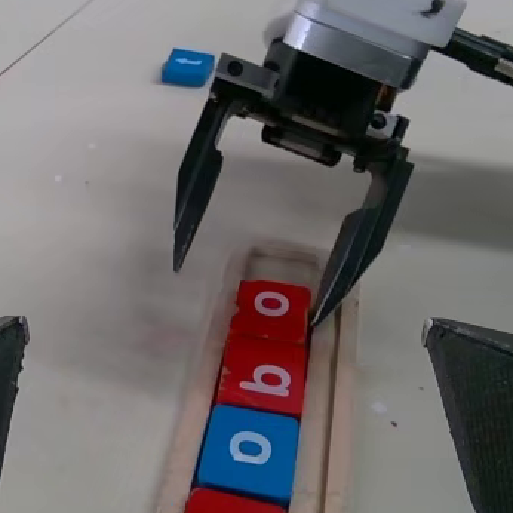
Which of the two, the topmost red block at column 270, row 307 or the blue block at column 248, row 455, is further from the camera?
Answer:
The topmost red block
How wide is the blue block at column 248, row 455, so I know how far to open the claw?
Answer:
31 mm
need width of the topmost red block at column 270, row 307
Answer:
29 mm
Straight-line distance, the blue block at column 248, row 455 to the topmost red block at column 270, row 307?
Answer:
68 mm
